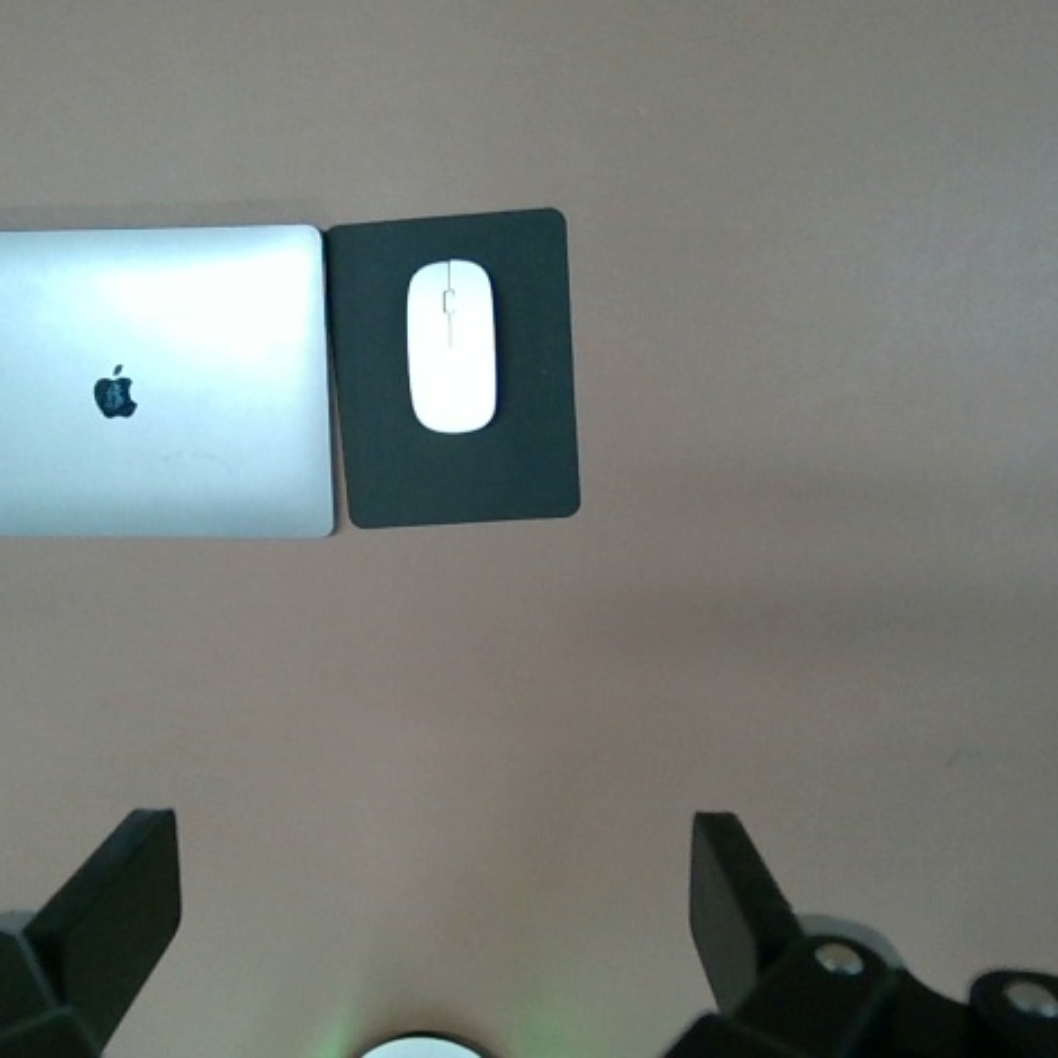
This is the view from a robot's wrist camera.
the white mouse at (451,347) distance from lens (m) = 0.589
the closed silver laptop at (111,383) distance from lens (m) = 0.604
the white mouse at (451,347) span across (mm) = 59
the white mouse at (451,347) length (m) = 0.115
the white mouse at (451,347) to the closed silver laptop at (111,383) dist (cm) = 23.8
